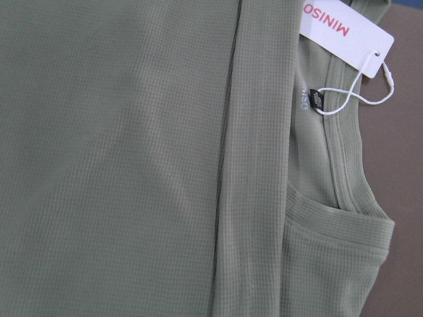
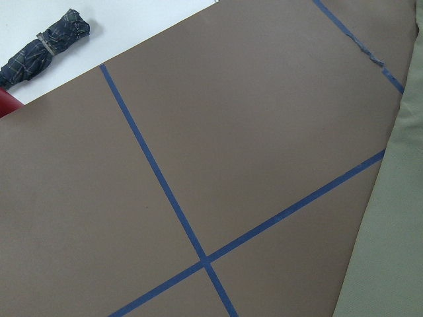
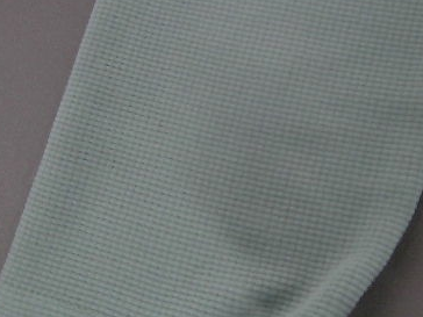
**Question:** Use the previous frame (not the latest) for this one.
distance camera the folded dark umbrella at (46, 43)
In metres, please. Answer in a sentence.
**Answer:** The folded dark umbrella at (46, 43) sits 0.684 m from the camera.

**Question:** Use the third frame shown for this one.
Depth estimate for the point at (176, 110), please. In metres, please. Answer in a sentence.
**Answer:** The picture puts the point at (176, 110) at a depth of 0.189 m.

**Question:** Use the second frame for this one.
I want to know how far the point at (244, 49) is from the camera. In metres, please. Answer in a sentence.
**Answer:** The camera is separated from the point at (244, 49) by 0.545 m.

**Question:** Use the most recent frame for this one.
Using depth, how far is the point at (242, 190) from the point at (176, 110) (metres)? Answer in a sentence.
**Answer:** The direct distance between the point at (242, 190) and the point at (176, 110) works out to 0.037 m.

